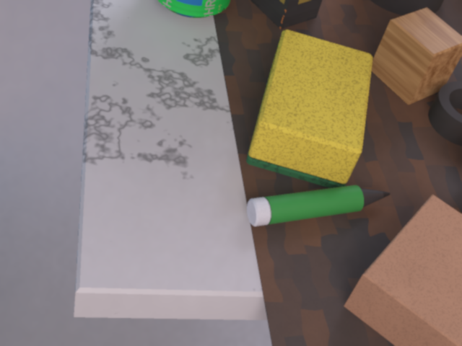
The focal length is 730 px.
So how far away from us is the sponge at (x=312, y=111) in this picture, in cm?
44.6 cm
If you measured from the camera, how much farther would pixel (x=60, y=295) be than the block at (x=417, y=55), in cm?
91.7 cm
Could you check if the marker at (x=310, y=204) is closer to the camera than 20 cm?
no
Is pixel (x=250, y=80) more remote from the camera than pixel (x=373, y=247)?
yes
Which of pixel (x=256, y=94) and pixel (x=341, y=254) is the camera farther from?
pixel (x=256, y=94)
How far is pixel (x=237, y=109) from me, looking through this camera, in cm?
48.9 cm
